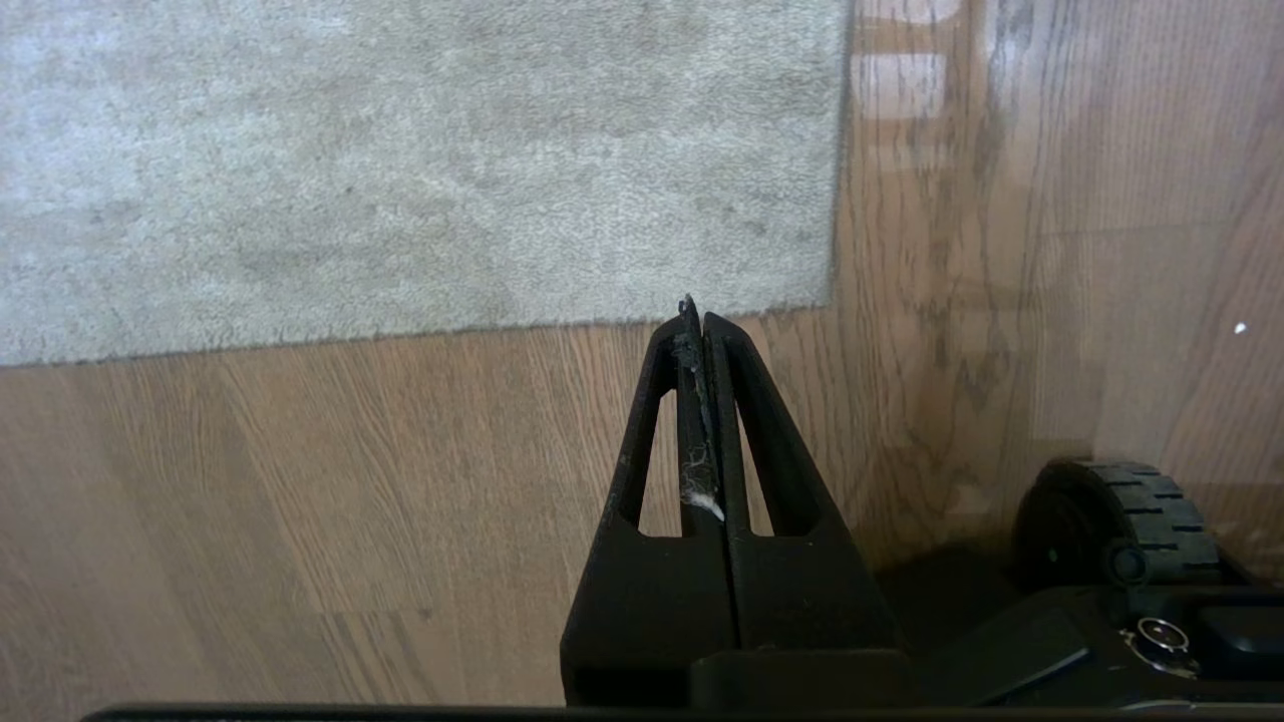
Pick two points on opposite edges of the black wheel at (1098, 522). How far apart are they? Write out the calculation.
True size: about 13.5 cm
Edges: (1015, 525), (1203, 520)
Size in the image = sqrt((1203 - 1015)^2 + (525 - 520)^2) = 188 px
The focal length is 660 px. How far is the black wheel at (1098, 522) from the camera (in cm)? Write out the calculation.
Distance = focal length * true size / size in the image = 660 * 13.5 / 188 = 47.4 cm
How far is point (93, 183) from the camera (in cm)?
46.0
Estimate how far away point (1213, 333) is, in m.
0.491
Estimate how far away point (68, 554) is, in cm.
61.1
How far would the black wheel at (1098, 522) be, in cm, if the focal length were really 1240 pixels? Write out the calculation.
Distance = focal length * true size / size in the image = 1240 * 13.5 / 188 = 89.0 cm
